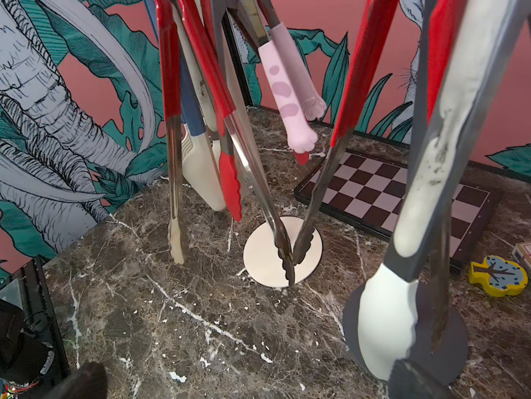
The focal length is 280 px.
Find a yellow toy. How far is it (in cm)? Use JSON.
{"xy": [500, 276], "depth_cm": 35.8}
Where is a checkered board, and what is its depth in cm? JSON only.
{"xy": [363, 199], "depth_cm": 48.6}
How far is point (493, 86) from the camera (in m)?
0.095
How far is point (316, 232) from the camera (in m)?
0.501
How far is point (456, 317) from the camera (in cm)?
35.6
